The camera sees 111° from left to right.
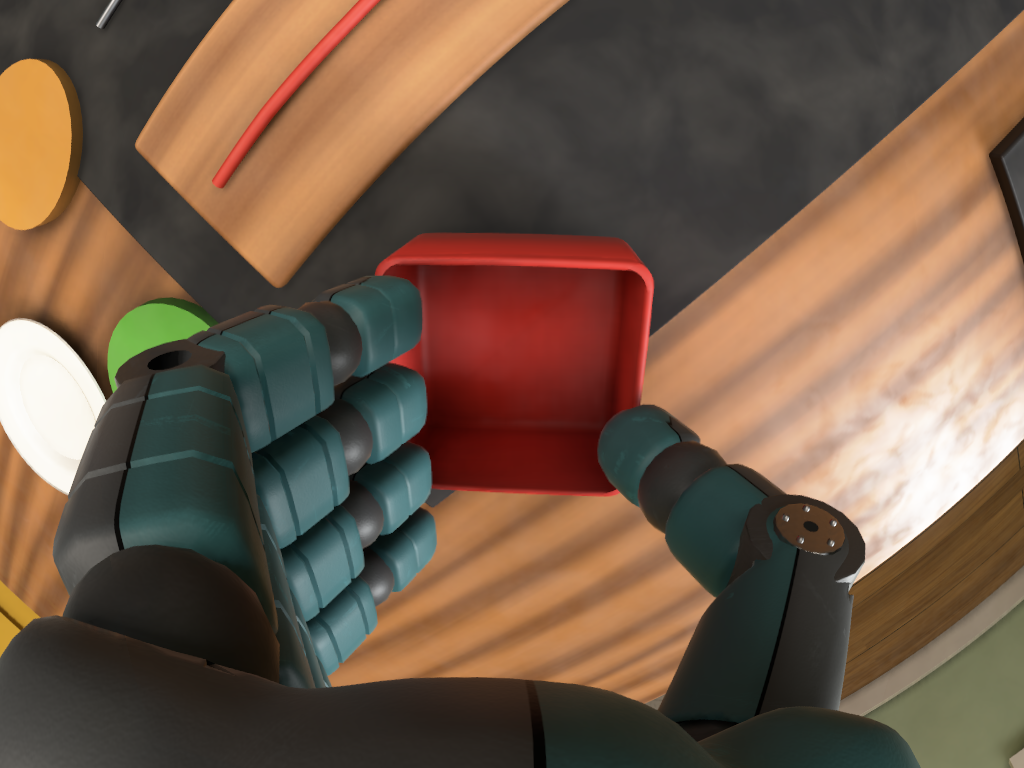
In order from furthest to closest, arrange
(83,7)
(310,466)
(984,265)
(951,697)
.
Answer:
(951,697), (984,265), (83,7), (310,466)

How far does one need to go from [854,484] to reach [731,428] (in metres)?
0.108

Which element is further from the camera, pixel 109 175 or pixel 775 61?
pixel 109 175

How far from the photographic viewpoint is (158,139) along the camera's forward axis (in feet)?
0.618

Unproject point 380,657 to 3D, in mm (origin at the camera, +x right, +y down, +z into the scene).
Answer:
(-100, 208, 357)

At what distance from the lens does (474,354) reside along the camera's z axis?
226 mm

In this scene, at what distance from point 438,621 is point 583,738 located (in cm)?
34.1

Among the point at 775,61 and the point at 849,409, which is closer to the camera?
the point at 775,61

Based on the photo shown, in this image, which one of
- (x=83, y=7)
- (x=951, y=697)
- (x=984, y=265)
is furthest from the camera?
(x=951, y=697)

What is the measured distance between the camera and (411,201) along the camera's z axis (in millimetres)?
211

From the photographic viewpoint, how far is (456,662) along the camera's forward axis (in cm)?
35.6

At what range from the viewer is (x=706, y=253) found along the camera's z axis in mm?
218

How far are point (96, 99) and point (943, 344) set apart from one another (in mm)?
481

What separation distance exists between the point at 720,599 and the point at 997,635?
8.552ft

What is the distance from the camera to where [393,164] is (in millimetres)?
204

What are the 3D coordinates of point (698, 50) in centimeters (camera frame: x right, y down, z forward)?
(7.7, -13.8, 17.9)

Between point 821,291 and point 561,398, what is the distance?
141 mm

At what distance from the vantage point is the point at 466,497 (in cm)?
28.4

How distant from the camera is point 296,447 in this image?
118mm

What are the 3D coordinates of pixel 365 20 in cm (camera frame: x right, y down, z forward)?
(-5.8, -14.5, 17.1)

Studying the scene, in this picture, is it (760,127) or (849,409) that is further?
(849,409)

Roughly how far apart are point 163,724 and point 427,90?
21.2 cm

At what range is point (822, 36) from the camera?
0.170m
